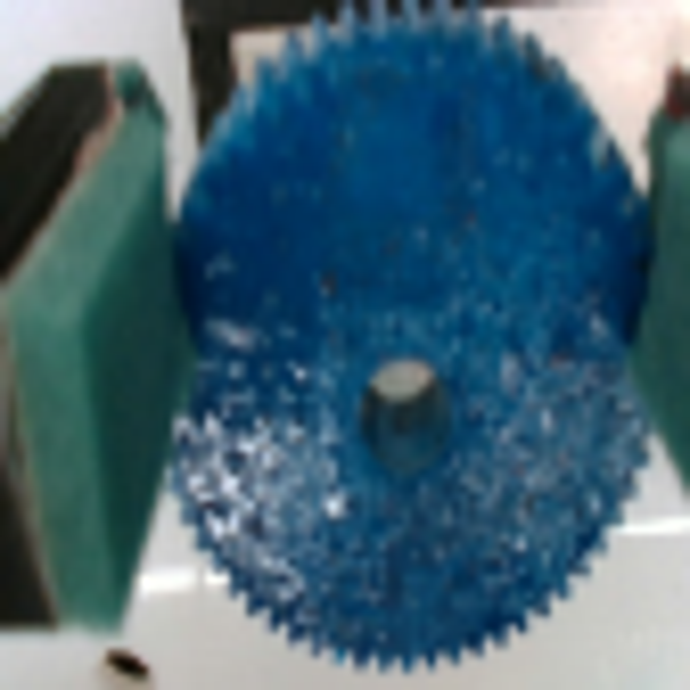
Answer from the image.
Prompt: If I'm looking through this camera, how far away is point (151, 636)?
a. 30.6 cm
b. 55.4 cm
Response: a

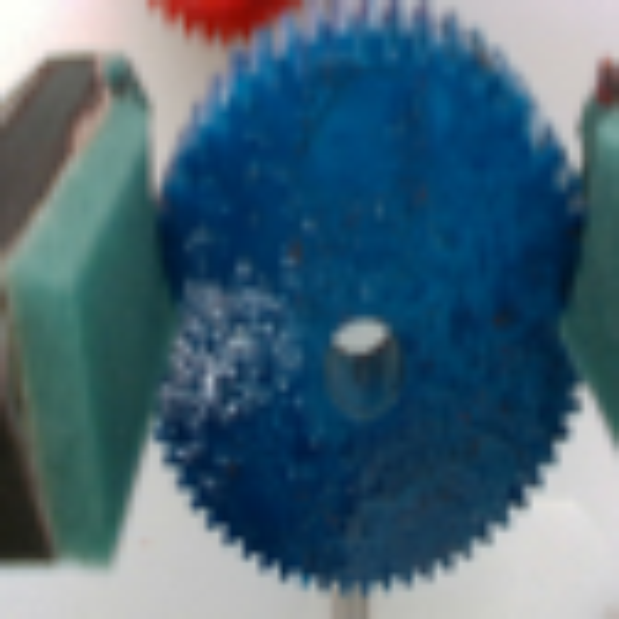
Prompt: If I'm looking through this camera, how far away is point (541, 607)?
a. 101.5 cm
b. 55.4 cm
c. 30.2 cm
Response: c

